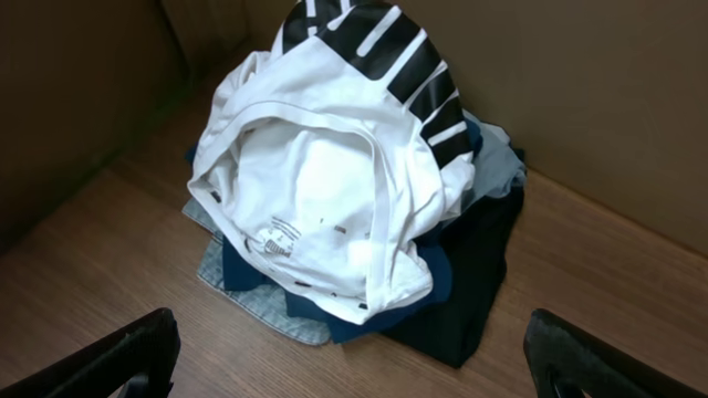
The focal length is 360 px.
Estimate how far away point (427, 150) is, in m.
0.29
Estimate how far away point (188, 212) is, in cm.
39.1
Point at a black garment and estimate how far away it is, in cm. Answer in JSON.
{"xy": [444, 330], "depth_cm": 31.8}
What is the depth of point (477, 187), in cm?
35.0
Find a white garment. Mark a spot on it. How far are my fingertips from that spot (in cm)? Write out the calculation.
Where the fingertips would meet: at (351, 327), depth: about 9.5 cm
White garment: at (321, 186), depth: about 27.3 cm
Ahead = object depth - fingertip depth = 27.3 - 9.5 = 17.8 cm
Right of the fingertips: about -2.4 cm
Down from the fingertips: about -4.4 cm
Total distance = sqrt(ahead^2 + right^2 + down^2) = sqrt(17.8^2 + (-2.4)^2 + (-4.4)^2) = 18.5 cm
